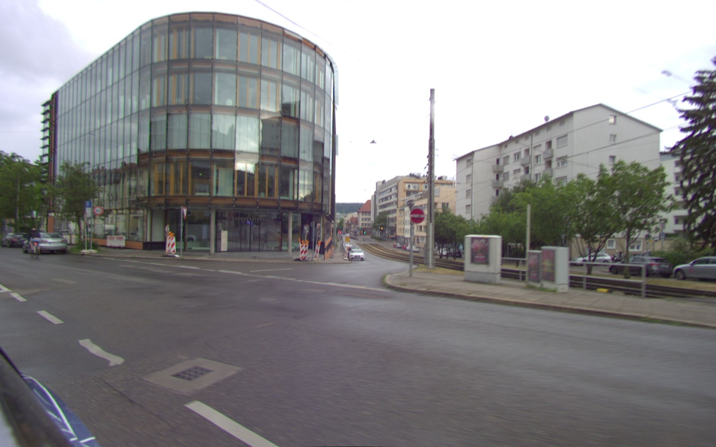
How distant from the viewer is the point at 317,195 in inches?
1259

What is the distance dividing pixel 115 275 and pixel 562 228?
90.4 ft

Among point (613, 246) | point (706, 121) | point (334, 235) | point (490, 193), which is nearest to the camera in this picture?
point (706, 121)

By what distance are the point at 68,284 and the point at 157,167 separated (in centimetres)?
1853

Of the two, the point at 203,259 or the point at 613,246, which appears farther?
the point at 613,246

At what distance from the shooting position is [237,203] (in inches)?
1060

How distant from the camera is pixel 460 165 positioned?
238 feet

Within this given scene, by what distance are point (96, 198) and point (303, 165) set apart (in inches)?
604

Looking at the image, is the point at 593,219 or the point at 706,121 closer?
the point at 593,219

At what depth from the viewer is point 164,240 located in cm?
2927

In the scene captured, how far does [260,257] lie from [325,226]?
338 inches

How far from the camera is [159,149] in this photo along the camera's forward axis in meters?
27.0

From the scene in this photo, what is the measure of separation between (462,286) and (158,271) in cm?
1207

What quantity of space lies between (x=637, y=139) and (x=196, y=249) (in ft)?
185

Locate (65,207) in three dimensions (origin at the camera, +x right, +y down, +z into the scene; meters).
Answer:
(-20.22, -1.01, 26.24)

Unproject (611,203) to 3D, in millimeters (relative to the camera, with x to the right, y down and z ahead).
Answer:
(14965, -1035, 21511)

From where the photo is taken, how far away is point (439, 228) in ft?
176

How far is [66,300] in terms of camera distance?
8.28 m

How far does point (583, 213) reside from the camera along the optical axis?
2383 centimetres

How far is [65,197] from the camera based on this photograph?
25585 millimetres

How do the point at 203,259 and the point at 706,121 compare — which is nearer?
the point at 203,259

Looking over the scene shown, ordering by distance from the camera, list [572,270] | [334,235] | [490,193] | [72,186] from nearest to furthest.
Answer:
1. [572,270]
2. [72,186]
3. [490,193]
4. [334,235]

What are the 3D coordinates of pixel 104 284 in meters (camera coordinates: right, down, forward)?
(-7.54, 1.83, 11.30)
